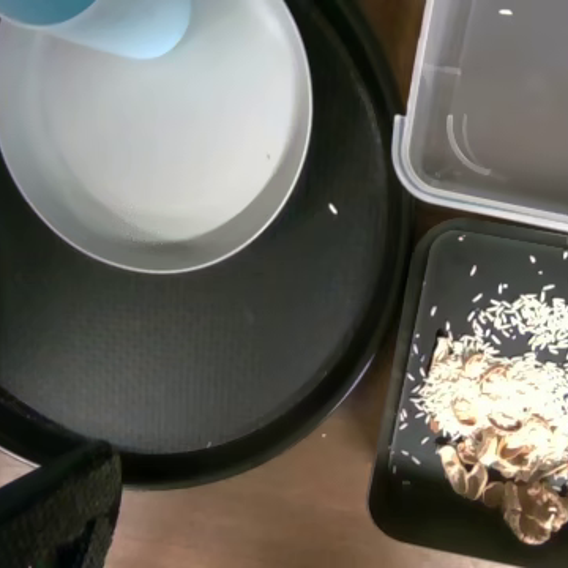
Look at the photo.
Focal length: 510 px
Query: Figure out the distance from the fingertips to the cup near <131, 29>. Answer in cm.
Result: 24.1
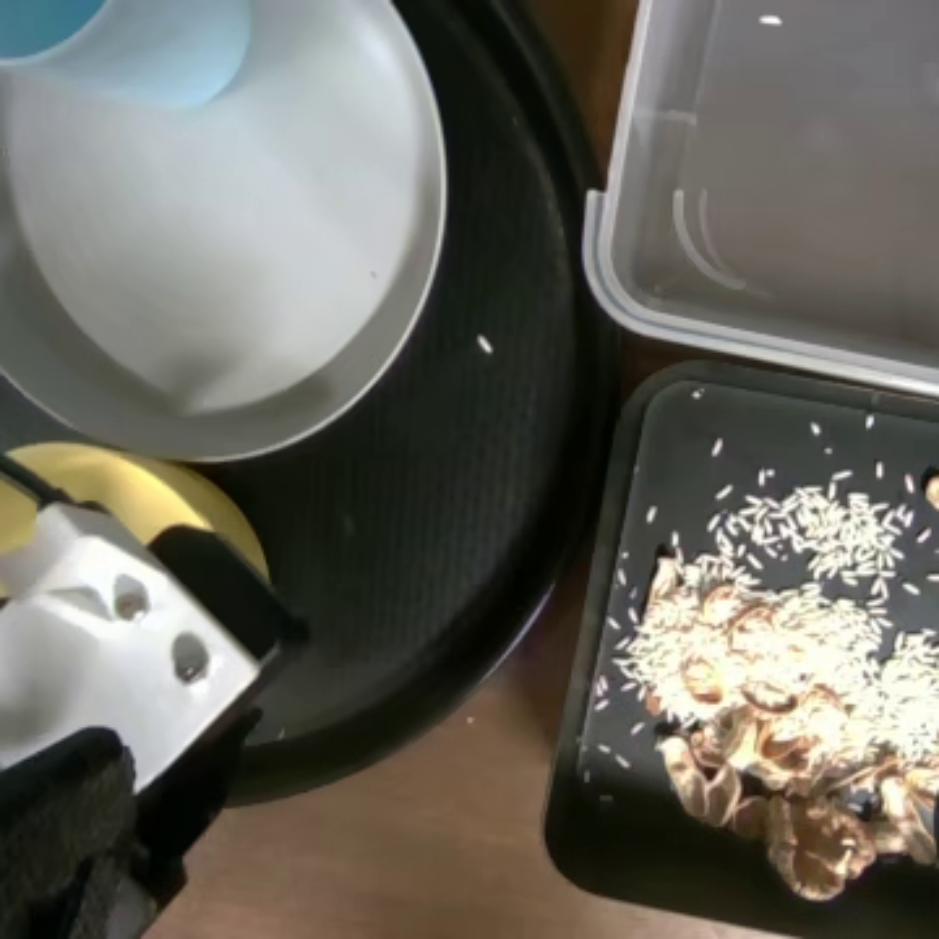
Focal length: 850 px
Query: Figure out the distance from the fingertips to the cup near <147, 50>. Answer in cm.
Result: 23.2
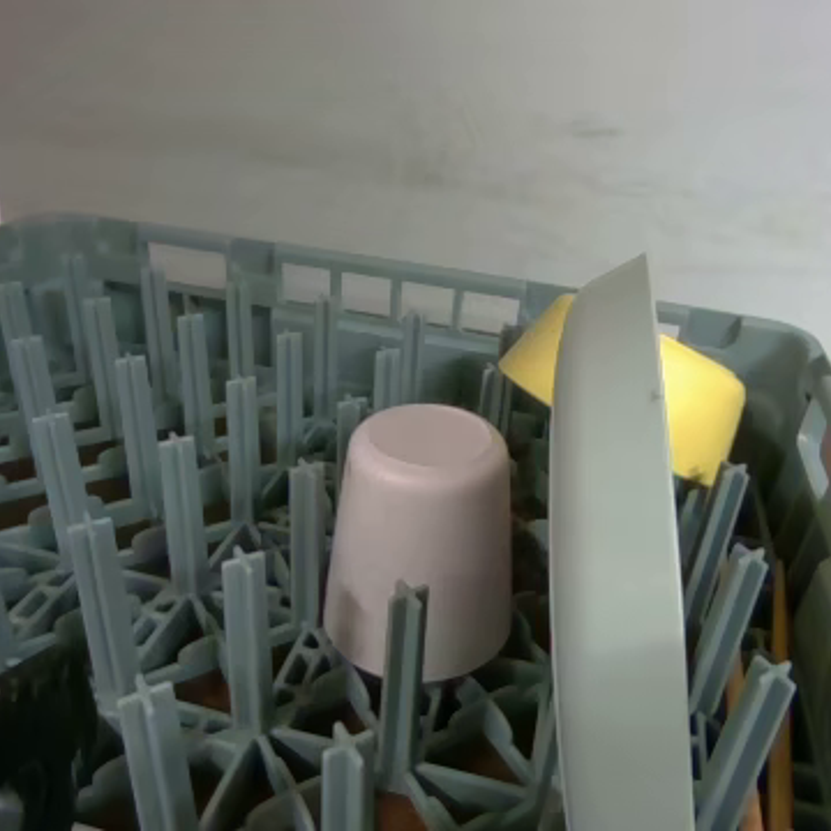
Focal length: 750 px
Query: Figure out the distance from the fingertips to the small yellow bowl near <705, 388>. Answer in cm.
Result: 24.7
